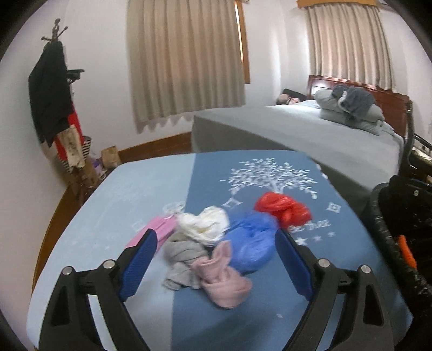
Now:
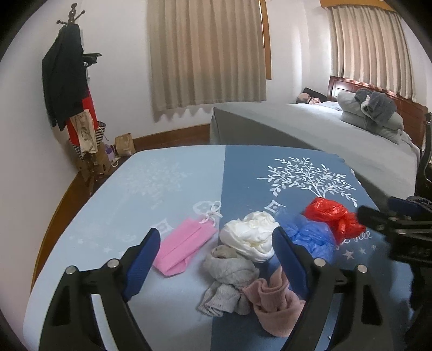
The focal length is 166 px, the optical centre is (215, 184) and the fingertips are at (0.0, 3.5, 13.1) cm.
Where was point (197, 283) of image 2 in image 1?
[162, 265]
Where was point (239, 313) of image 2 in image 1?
[193, 287]
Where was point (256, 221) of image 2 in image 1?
[205, 213]
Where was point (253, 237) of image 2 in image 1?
[198, 224]
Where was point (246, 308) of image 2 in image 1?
[197, 282]
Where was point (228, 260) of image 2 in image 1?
[179, 242]
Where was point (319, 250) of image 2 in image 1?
[259, 235]
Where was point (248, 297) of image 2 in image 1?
[196, 272]
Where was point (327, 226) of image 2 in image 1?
[271, 215]
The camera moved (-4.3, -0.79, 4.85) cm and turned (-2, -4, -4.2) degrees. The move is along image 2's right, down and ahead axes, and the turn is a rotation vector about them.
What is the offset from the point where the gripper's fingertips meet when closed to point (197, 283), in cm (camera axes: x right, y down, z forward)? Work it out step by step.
In image 1: (162, 265)
Lens distortion: noticeable, but triangulation still works here
With the camera's turn undone = (162, 265) rotated by (2, 4, 4.2) degrees = (170, 253)
Shift in y = 253 − 283 = -30 px
Pixels from centre = 253 − 184 = 69 px
Depth = (focal length × move down − pixels from centre × move ahead) / shift = (166 × (-0.79) − 69 × 4.85) / (-30) = (-131.14 − 334.65) / (-30) = -465.79 / (-30) = 15.5 cm
Right of the camera ≈ -2.0 cm
Down from the camera ≈ 10.8 cm
From the fingertips = (right, down, depth) − fingertips = (-2.0, 10.8, 15.5) − (0.0, 3.5, 13.1) = (-2.0, 7.3, 2.4) cm
If I closed now, would that point be between the fingertips? no
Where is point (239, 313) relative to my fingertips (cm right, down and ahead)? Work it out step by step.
In image 1: (193, 287)
Lens distortion: too large to triangulate
Estimated depth ≈ 11.1 cm
Right of the camera ≈ 2.1 cm
Down from the camera ≈ 11.3 cm
From the fingertips = (right, down, depth) − fingertips = (2.1, 11.3, 11.1) − (0.0, 3.5, 13.1) = (2.1, 7.8, -2.0) cm
If I closed now, would that point be between the fingertips? no
